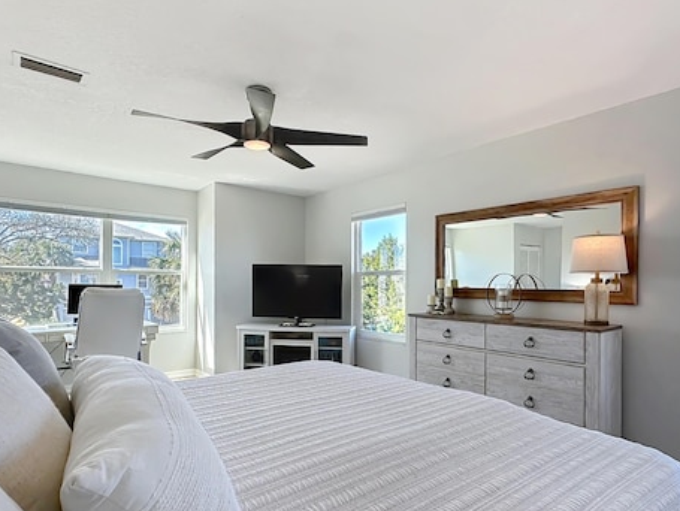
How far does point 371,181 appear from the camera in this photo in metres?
5.06

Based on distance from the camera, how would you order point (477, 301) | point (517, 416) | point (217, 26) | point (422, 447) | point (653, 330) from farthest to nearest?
point (477, 301)
point (653, 330)
point (217, 26)
point (517, 416)
point (422, 447)

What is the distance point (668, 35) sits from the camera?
217 centimetres

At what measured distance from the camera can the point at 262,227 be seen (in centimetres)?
567

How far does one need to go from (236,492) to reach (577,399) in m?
2.45

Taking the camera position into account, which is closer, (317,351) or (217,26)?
(217,26)

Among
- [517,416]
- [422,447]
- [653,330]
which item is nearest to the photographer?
[422,447]

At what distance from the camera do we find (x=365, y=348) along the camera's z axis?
5.04 metres

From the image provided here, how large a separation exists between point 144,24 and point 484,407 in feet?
7.86

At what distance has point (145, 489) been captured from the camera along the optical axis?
2.06ft

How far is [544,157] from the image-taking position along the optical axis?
11.2 ft

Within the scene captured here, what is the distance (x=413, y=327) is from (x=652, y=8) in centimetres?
267

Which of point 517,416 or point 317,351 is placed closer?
point 517,416

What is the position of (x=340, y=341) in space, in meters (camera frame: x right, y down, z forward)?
(0.01, 1.03, 4.96)

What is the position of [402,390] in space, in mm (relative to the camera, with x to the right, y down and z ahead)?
(295, 635, 1928)

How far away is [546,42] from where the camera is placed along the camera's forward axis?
2242mm

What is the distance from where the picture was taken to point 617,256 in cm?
272

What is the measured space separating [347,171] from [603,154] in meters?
2.50

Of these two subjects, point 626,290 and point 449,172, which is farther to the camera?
point 449,172

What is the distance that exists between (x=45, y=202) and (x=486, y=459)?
5.20 m

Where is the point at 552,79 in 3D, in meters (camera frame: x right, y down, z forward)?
(1.31, -1.07, 2.64)

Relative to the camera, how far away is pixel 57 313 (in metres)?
4.80

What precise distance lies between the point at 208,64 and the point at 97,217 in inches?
132
